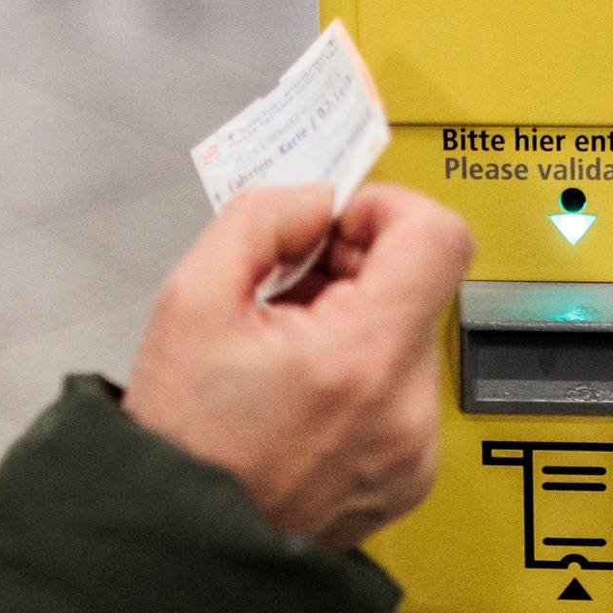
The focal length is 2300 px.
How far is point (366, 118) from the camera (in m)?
0.88
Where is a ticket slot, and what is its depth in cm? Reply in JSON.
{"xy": [576, 348], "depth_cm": 114.0}
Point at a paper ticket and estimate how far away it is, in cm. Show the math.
Pixel: (301, 136)
Edge pixels: (260, 297), (359, 58)
Span in pixels = sqrt((359 - 260)^2 + (297 - 58)^2) = 259 px
Actual span: about 10.1 cm
Depth = focal length * actual span / span in pixels = 2300 * 10.1 / 259 = 89.7 cm
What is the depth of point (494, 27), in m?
1.07
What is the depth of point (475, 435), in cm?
115.3
